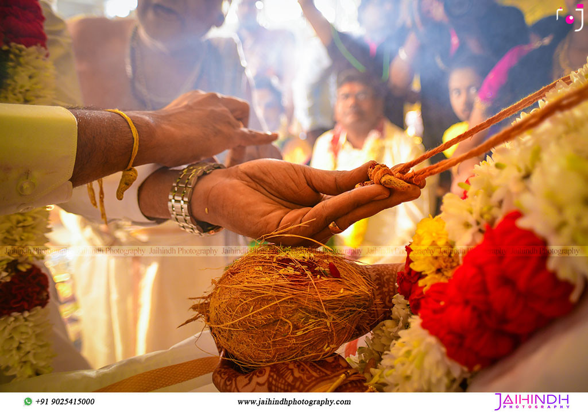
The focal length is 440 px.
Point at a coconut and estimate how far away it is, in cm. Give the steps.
Pixel: (288, 307)
Endpoints: (186, 322), (374, 296)
Apparent size = √((374 − 186)² + (322 − 296)²) = 190 px
Real size ≈ 12.9 cm
Depth = focal length × real size / apparent size = 440 × 12.9 / 190 = 29.9 cm
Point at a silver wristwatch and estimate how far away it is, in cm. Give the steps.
Pixel: (186, 196)
Endpoints: (189, 232), (192, 164)
Apparent size = √((192 − 189)² + (232 − 164)²) = 68 px
Real size ≈ 6.5 cm
Depth = focal length × real size / apparent size = 440 × 6.5 / 68 = 42.1 cm
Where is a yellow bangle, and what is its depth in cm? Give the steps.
Pixel: (129, 169)
Endpoints: (121, 199), (127, 116)
Apparent size = √((127 − 121)² + (199 − 116)²) = 83 px
Real size ≈ 7.6 cm
Depth = focal length × real size / apparent size = 440 × 7.6 / 83 = 40.3 cm
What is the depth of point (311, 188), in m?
0.35
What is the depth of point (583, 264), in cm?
20.3
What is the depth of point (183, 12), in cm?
58.5
